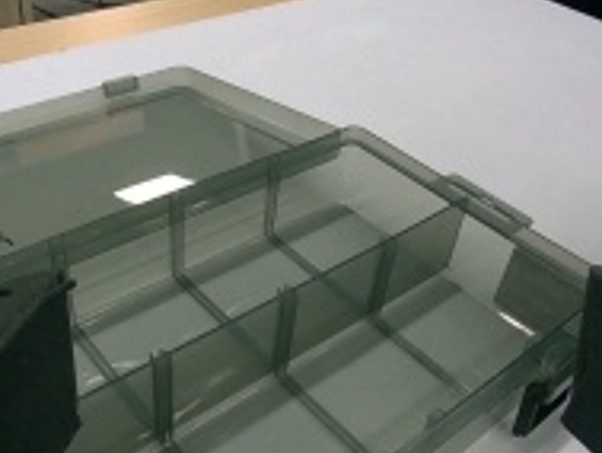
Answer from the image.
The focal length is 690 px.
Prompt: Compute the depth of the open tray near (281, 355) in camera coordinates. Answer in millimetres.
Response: From the viewpoint of this photo, the open tray near (281, 355) is 241 millimetres away.

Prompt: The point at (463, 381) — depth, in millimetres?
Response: The point at (463, 381) sits 256 millimetres from the camera.

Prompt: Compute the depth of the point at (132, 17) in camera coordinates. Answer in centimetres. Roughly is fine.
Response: The z-distance from the camera to the point at (132, 17) is 54 centimetres.

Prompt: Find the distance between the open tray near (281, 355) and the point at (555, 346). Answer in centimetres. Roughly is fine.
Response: Straight-line distance, the open tray near (281, 355) to the point at (555, 346): 9 centimetres.

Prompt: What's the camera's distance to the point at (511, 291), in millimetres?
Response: The point at (511, 291) has a depth from the camera of 278 millimetres.

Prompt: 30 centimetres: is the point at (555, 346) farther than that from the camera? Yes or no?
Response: no

